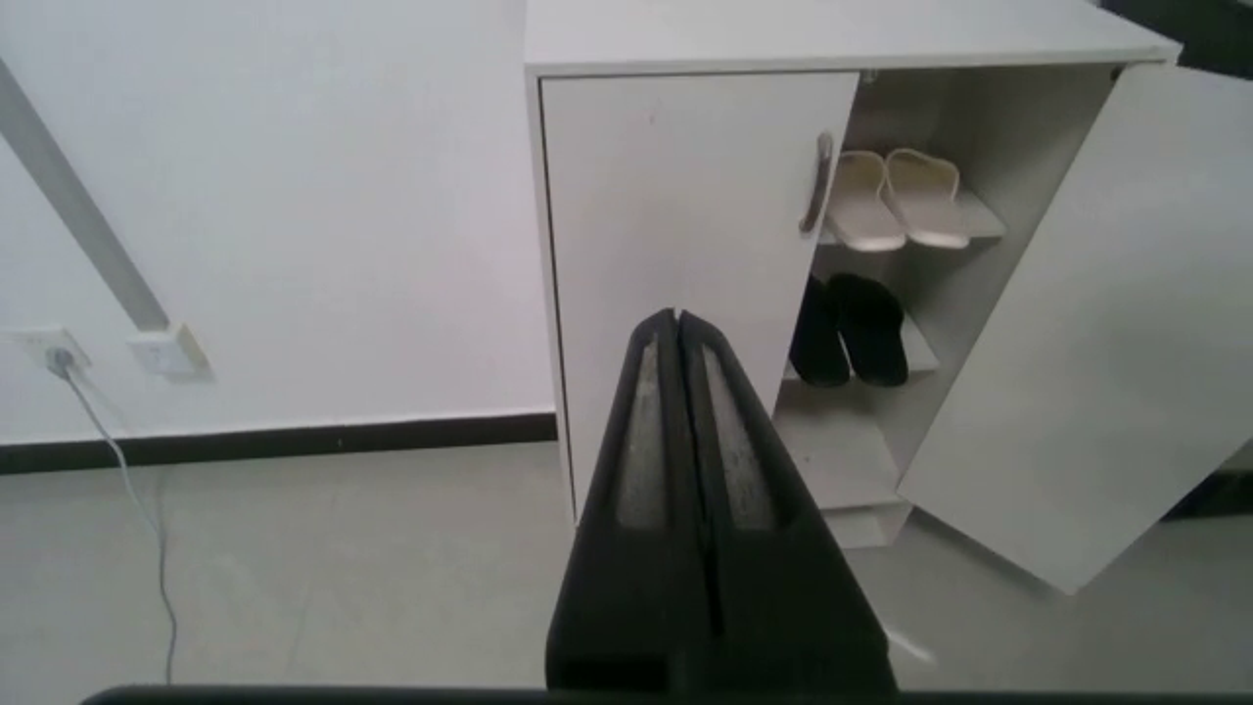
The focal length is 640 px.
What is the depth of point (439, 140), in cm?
88.2
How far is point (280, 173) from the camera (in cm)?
89.6
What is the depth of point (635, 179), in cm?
59.6
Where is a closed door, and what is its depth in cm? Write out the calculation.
Location: (686, 235)
Edge pixels: (550, 297), (802, 287)
Size in pixels = sqrt((802 - 550)^2 + (297 - 287)^2) = 252 px
Physical size: about 28.1 cm
Distance = focal length * physical size / size in pixels = 640 * 28.1 / 252 = 71.4 cm
